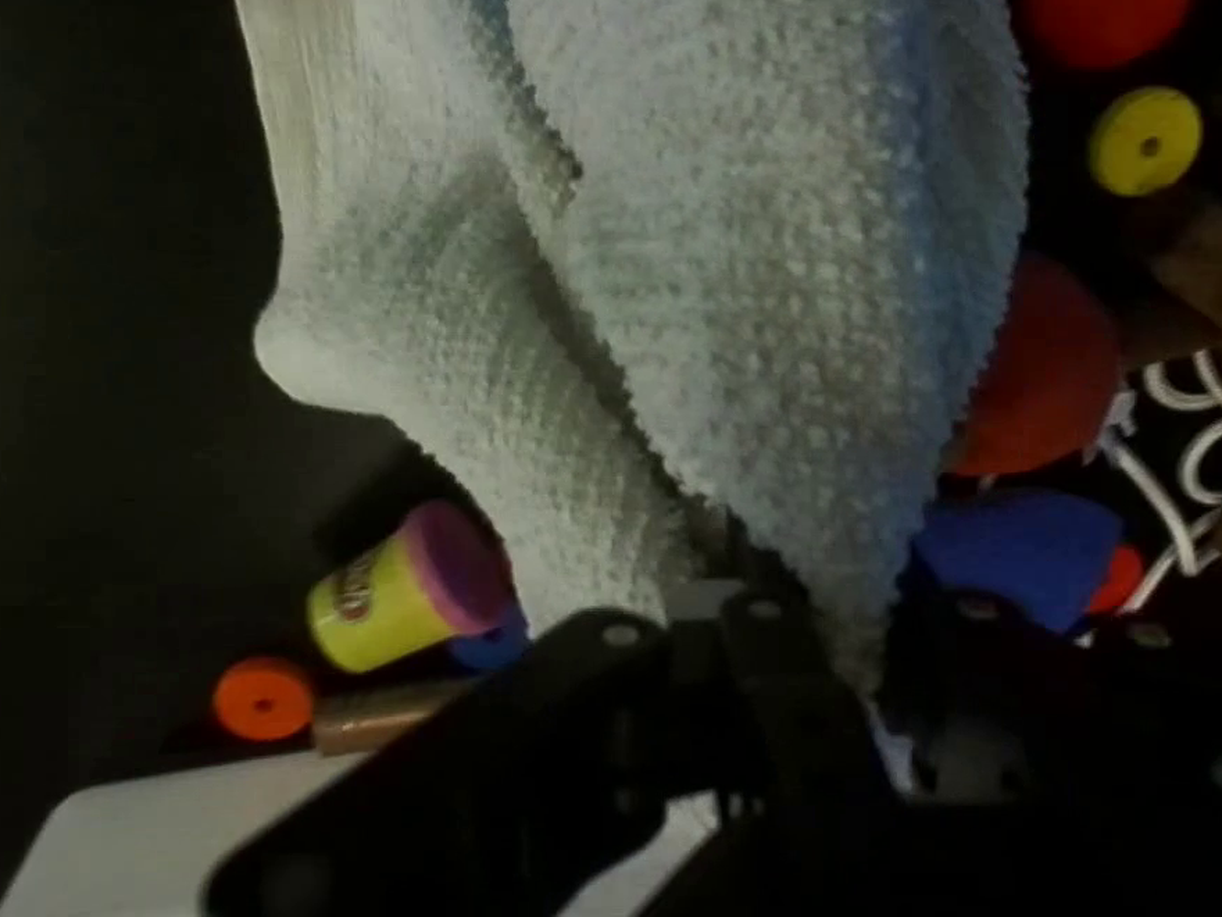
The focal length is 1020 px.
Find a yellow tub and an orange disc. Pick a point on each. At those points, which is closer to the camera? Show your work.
Yellow tub: pixel (372, 613), depth ≈ 35.4 cm
Orange disc: pixel (261, 700), depth ≈ 40.9 cm
Depths: 35.4 < 40.9
Closer: yellow tub
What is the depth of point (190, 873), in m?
0.380
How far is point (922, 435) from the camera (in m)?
0.145
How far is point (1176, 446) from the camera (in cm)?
38.8
